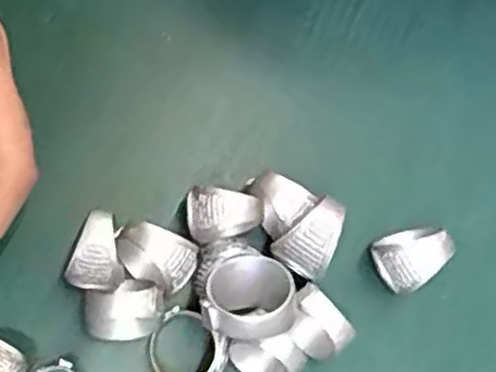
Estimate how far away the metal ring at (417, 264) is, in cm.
24.4
